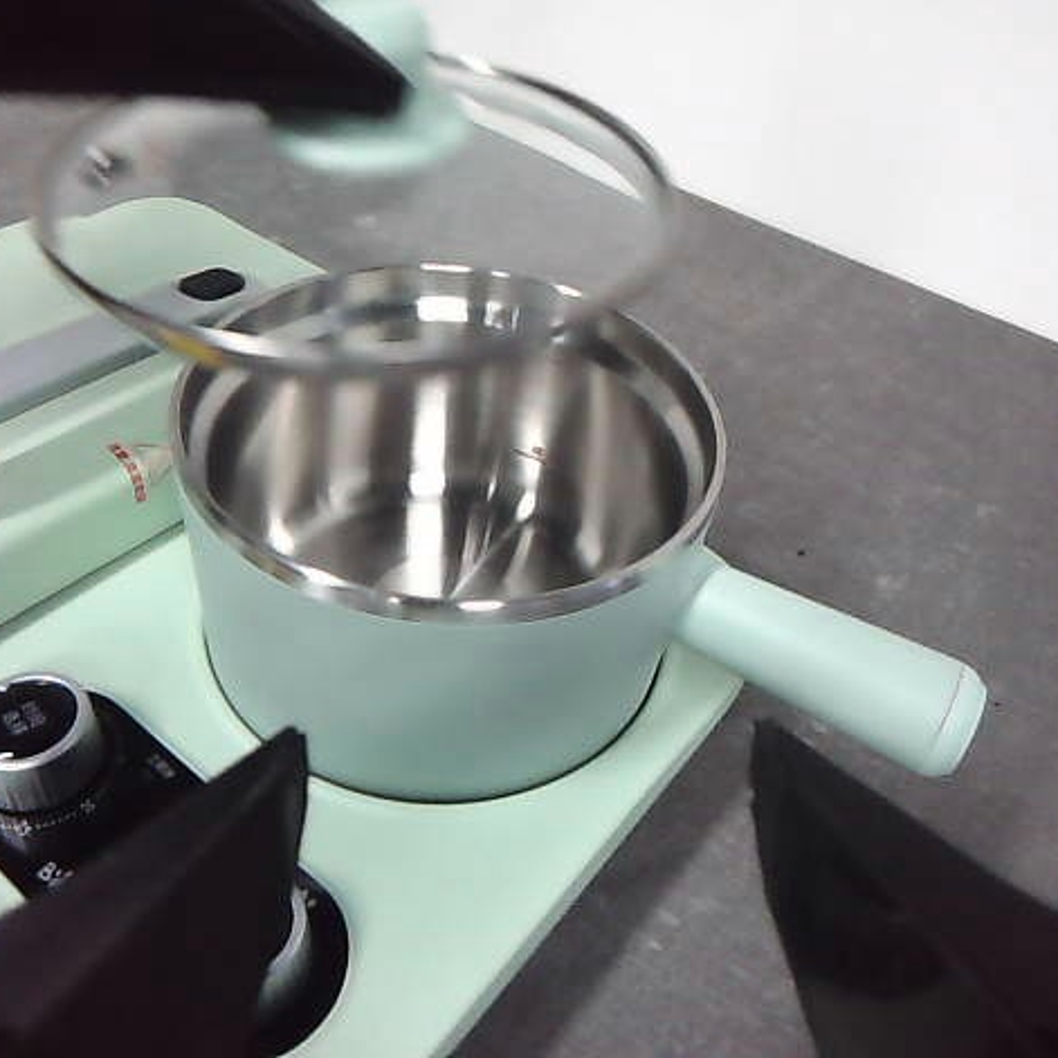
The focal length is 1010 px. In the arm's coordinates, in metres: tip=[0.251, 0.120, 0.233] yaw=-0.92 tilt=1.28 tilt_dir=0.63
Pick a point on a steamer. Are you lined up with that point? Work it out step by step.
Steamer: pixel (443, 576)
Where the gripper would land, going straight down: below the image
Gap right in the image: about -0.019 m
Gap up in the image: about 0.182 m
Image right, in the arm's axes = (cos(yaw), sin(yaw)) = (cos(-0.92), sin(-0.92)) = (0.606, -0.796)
Image up, in the arm's axes = (-sin(yaw), cos(yaw)) = (0.796, 0.606)
Move = gap right * image right + gap up * image up = -0.019 * (0.606, -0.796) + 0.182 * (0.796, 0.606) = (0.133, 0.125) m
Goal = tip + move = (0.251, 0.120) + (0.133, 0.125) = (0.384, 0.245) m
Distance to move = sqrt(0.133^2 + 0.125^2) = 0.183 m
Lined up (within 0.02 m)? 0.183 >= 0.02, so no
